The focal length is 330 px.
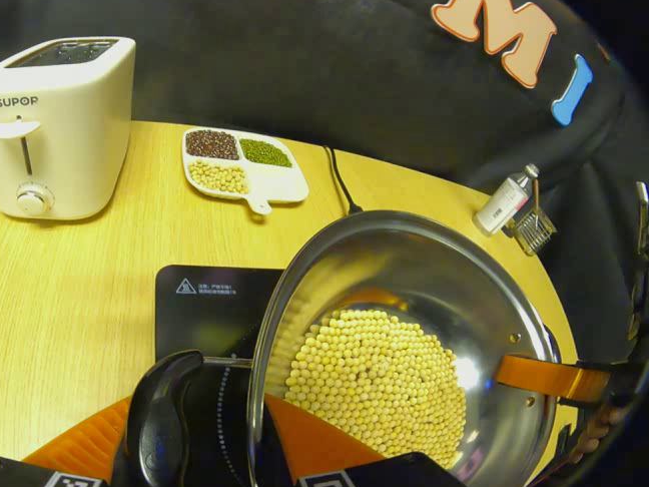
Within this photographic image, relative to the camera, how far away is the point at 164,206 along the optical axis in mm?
283

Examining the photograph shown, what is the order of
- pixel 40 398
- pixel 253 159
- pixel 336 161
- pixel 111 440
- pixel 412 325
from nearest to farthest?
pixel 111 440, pixel 40 398, pixel 412 325, pixel 253 159, pixel 336 161

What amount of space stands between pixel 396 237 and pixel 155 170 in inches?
10.70

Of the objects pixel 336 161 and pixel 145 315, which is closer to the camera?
pixel 145 315

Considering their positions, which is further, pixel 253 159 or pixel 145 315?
pixel 253 159

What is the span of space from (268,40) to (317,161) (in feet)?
0.727

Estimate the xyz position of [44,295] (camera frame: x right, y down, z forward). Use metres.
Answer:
(-0.201, 0.044, 0.165)

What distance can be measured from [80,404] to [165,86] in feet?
1.499

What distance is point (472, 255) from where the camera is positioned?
229 mm

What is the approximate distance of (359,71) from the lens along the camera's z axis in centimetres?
44.3

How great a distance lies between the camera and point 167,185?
0.306 meters

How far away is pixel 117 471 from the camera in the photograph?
54 millimetres

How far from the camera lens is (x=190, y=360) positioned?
0.354 ft

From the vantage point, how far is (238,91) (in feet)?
1.388

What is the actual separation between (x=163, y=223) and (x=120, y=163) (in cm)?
9.7

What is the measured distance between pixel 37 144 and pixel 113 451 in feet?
0.736

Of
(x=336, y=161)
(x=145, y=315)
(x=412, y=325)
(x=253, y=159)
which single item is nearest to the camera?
(x=145, y=315)

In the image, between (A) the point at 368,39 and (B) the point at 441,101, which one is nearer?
(A) the point at 368,39

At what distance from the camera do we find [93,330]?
0.172 metres

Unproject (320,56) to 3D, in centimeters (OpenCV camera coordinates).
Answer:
(2.5, -31.0, 40.6)

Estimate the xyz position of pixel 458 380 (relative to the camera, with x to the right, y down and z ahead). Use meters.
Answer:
(0.128, 0.124, 0.237)

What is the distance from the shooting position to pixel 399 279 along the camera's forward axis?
23.3 cm

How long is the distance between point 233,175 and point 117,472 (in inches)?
13.35
